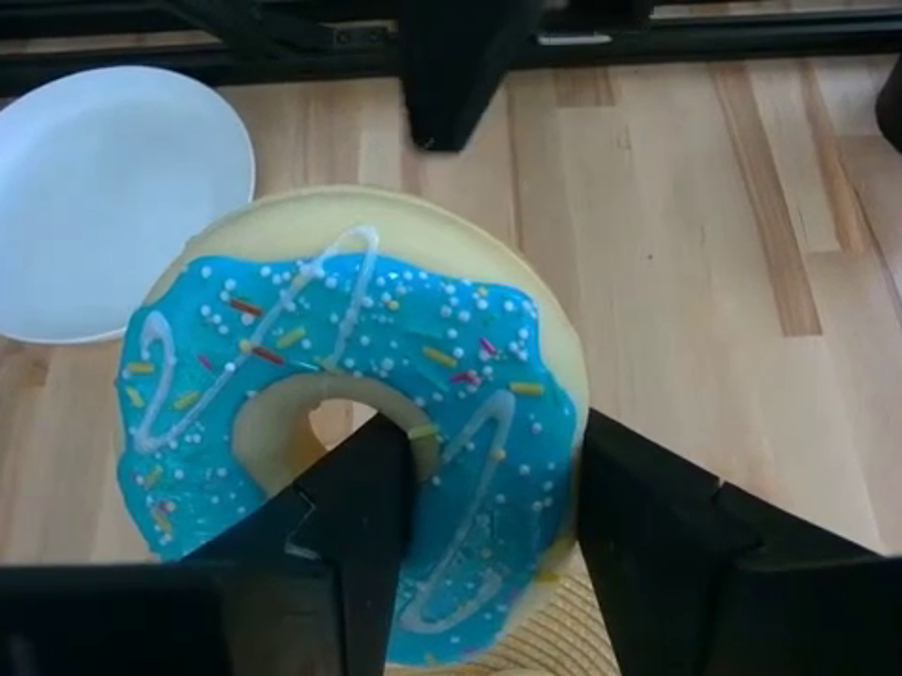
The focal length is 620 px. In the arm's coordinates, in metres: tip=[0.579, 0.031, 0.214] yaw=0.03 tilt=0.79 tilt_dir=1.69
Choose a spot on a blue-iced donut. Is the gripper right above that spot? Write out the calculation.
Blue-iced donut: pixel (491, 451)
Spot straight below the gripper: (500, 439)
Error right in the picture ≈ -0.002 m
Error up in the picture ≈ -0.007 m
Picture right, in the arm's axes = (cos(yaw), sin(yaw)) = (cos(0.03), sin(0.03)) = (1.000, 0.030)
Picture up, in the arm's axes = (-sin(yaw), cos(yaw)) = (-0.030, 1.000)
Move = error right × picture right + error up × picture up = -0.002 × (1.000, 0.030) + (-0.007) × (-0.030, 1.000) = (-0.002, -0.007) m
New position = tip + move = (0.579, 0.031) + (-0.002, -0.007) = (0.577, 0.024) m
Distance to move = √((-0.002)² + (-0.007)²) = 0.007 m
Lined up (within 0.02 m)? 0.007 < 0.02, so yes
